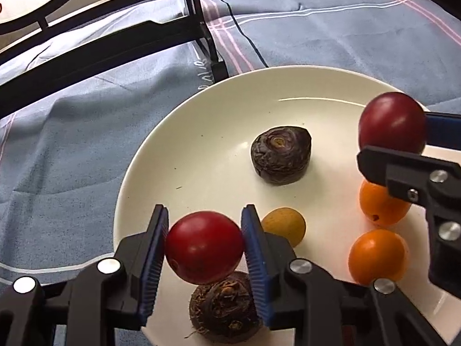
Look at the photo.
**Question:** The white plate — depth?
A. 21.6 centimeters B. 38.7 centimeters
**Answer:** A

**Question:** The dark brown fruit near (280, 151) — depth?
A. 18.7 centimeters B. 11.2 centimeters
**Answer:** A

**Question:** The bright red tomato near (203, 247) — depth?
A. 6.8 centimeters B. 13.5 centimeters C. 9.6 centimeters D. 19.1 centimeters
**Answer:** C

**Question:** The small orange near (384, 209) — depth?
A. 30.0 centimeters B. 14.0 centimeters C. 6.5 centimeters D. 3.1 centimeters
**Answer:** B

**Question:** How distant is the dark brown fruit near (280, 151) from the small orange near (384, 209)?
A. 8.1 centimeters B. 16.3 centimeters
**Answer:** A

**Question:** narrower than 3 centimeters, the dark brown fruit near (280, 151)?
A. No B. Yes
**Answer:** A

